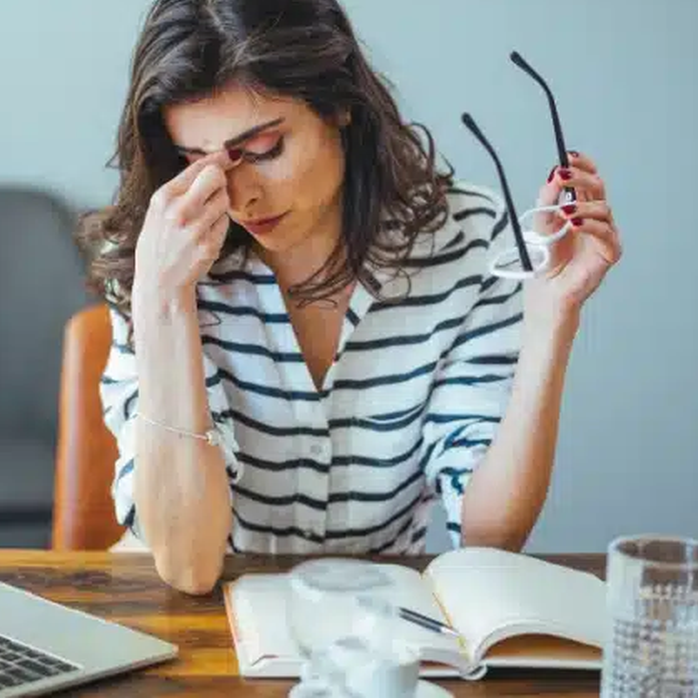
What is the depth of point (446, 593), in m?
1.261
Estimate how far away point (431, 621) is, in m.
1.264
